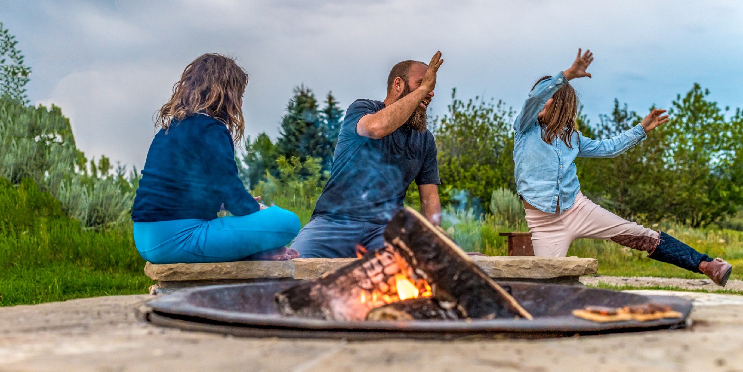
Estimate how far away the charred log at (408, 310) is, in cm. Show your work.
Endpoints: (366, 316), (460, 313)
Actual size ≈ 31.4 cm
Size in pixels = √((460 - 366)² + (316 - 313)²) = 94 px
Focal length ≈ 620 px
Distance = focal length · actual size / size in pixels = 620 · 31.4 / 94 = 207.1 cm
